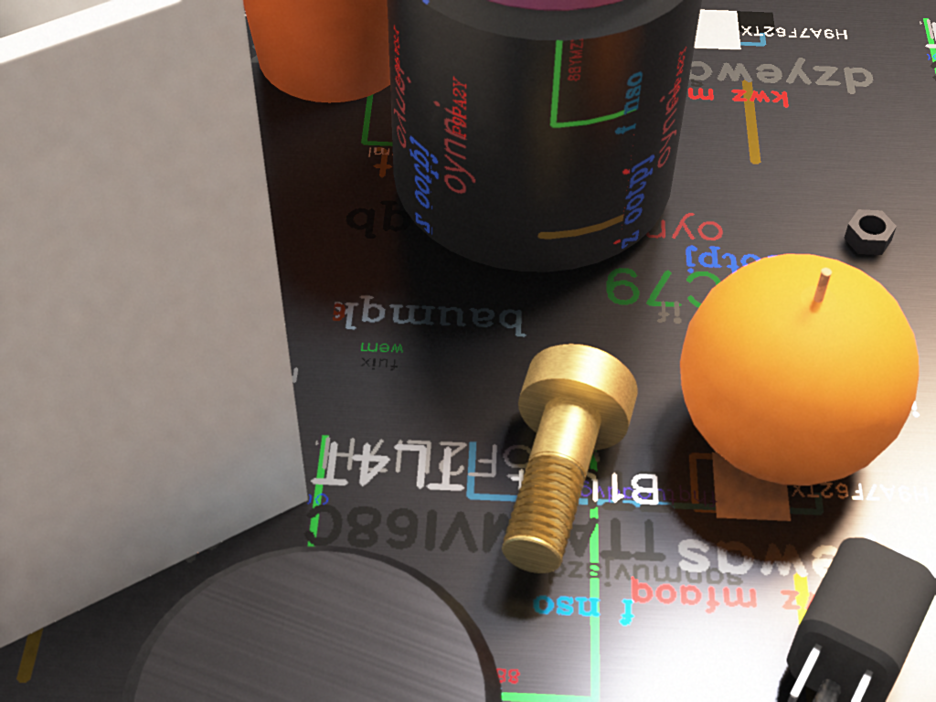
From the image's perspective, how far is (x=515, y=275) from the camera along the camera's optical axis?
17.86 inches

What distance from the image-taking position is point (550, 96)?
0.393 metres

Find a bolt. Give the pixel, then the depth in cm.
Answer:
(568,427), 38.9 cm

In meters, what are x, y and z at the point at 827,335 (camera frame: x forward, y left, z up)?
(0.368, -0.089, 0.004)

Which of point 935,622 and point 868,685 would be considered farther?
point 935,622

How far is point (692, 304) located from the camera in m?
0.447

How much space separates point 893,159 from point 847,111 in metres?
0.026

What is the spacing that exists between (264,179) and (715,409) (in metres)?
0.136

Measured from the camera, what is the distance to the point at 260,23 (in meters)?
0.483

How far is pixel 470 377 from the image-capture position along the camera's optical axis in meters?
0.429

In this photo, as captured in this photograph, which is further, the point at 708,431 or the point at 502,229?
the point at 502,229

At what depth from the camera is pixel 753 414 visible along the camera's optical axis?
372 millimetres

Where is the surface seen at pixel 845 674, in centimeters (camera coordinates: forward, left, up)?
(35.4, -8.9, -7.7)

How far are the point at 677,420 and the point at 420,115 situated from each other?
0.369ft

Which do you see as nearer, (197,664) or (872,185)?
(197,664)

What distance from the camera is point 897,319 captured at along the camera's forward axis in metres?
0.379

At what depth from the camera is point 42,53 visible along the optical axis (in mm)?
258
